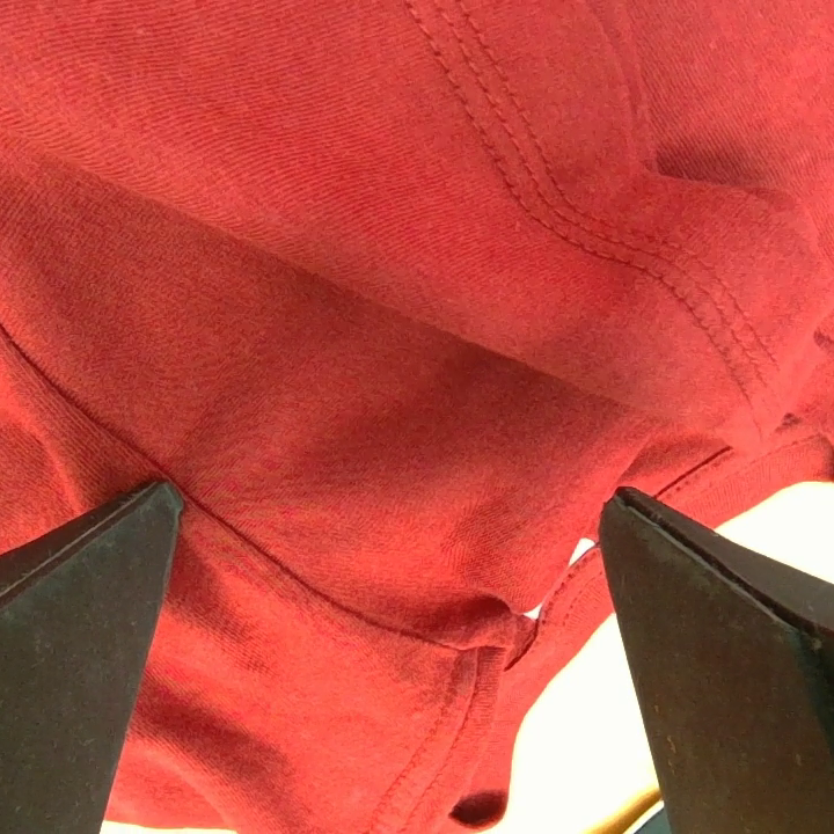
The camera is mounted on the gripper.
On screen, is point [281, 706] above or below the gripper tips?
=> Below
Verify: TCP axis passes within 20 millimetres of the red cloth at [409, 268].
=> No
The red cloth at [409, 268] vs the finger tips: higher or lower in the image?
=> Higher
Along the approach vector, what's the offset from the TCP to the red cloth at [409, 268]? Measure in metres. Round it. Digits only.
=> 0.02
